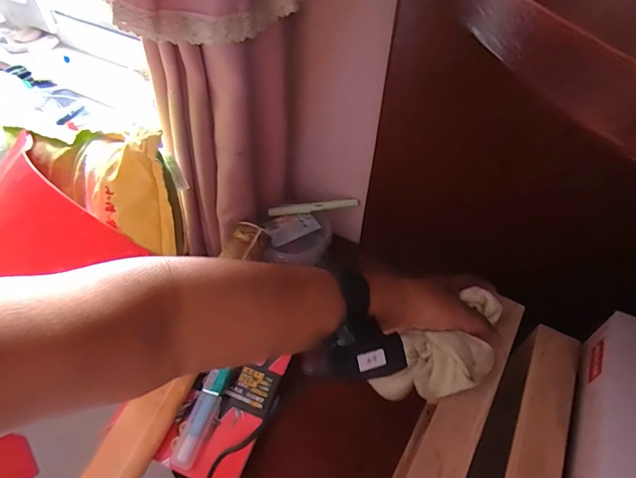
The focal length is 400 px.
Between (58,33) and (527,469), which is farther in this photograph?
(58,33)

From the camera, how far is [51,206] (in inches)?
16.34

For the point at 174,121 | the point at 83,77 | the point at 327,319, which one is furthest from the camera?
the point at 83,77

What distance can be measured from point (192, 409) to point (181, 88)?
365 mm

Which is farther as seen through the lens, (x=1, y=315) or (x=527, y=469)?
(x=527, y=469)

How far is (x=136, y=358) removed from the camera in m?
0.24

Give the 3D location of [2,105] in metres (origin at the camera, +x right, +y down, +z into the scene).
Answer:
(-0.539, -0.229, 0.693)

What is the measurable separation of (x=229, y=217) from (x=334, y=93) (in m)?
0.22

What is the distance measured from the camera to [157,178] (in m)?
0.39

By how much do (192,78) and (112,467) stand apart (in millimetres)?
426

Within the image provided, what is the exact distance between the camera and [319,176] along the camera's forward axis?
0.64 metres

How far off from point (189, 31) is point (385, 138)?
0.25 meters

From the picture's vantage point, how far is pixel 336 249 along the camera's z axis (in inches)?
27.39

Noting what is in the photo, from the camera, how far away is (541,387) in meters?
0.37

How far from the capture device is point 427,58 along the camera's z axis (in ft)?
1.37

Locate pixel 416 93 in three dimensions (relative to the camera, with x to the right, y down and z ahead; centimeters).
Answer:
(11.0, -16.2, 44.8)

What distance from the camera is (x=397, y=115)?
47.1cm

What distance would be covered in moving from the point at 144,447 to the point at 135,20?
17.08 inches

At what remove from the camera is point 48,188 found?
1.348 ft

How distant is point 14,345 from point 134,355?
0.06 metres

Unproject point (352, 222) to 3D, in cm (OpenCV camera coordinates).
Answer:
(5.6, -2.7, 64.7)

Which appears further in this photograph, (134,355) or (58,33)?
(58,33)

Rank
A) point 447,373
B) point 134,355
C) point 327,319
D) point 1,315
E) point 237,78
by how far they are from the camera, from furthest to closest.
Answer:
1. point 237,78
2. point 447,373
3. point 327,319
4. point 134,355
5. point 1,315
